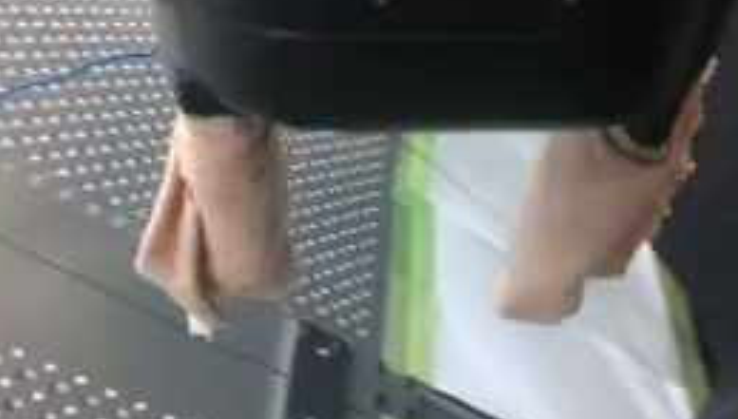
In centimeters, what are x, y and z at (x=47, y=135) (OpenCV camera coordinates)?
(-23.0, -5.3, 61.6)

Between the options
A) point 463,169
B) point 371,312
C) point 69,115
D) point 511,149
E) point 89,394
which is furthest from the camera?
point 511,149

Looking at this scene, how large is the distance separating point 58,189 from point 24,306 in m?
0.097

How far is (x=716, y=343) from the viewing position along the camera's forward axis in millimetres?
1048

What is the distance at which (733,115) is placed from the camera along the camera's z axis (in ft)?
3.536

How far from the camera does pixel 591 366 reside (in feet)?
2.998

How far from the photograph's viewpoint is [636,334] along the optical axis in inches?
39.77

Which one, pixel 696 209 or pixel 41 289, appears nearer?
pixel 41 289

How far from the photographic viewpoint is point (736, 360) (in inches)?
39.15

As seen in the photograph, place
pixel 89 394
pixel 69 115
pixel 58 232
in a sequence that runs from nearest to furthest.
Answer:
pixel 89 394 < pixel 58 232 < pixel 69 115

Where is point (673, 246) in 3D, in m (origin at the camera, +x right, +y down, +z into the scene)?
(0.399, 0.048, 1.142)

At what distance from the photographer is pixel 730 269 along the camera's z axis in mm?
1079

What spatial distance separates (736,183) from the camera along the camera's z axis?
1.079 metres

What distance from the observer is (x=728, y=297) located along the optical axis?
3.499 feet

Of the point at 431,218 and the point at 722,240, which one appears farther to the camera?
the point at 722,240

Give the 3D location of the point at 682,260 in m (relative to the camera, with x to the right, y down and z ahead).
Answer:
(0.406, 0.067, 1.133)

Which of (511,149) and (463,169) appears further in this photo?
(511,149)

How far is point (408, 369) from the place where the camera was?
723 millimetres

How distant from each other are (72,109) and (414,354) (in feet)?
1.118

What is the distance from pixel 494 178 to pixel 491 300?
0.599ft

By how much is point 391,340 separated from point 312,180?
16.0 cm

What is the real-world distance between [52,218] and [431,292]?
13.96 inches

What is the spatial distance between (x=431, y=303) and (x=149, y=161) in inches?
11.28
